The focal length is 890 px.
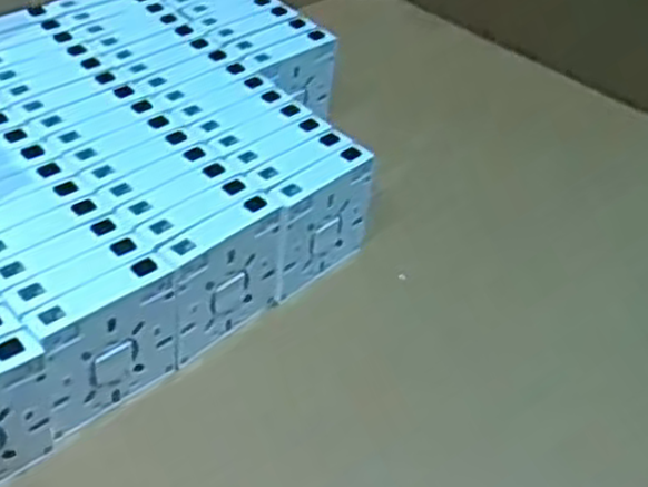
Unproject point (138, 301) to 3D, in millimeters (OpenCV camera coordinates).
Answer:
(-103, 32, 493)

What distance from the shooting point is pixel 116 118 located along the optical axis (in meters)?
0.59

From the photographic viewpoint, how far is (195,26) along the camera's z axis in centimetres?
69.7

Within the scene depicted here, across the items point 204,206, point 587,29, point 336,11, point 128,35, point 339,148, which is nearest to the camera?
point 204,206

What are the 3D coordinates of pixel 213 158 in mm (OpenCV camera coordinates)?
(-72, -55, 573)

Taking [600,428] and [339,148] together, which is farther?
[600,428]

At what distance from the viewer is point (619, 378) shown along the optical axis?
732 mm

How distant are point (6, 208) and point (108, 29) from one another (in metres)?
0.22

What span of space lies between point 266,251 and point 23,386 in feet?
0.58

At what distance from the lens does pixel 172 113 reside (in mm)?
607

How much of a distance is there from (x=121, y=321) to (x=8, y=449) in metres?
0.09

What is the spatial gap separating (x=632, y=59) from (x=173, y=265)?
51.7 centimetres

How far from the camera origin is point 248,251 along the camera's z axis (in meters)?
0.55

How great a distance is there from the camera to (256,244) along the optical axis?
0.55 meters

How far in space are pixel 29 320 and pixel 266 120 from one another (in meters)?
0.23

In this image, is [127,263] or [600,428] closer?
[127,263]

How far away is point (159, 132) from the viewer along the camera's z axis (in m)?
0.59

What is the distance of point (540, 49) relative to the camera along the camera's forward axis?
961 millimetres

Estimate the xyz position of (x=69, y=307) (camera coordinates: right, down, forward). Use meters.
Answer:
(-0.133, 0.033, 0.466)

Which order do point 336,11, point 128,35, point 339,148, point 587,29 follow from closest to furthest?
point 339,148
point 128,35
point 587,29
point 336,11

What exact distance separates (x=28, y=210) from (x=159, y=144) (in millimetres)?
101

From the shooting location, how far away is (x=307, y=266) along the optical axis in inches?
23.85

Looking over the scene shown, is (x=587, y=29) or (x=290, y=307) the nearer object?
(x=290, y=307)
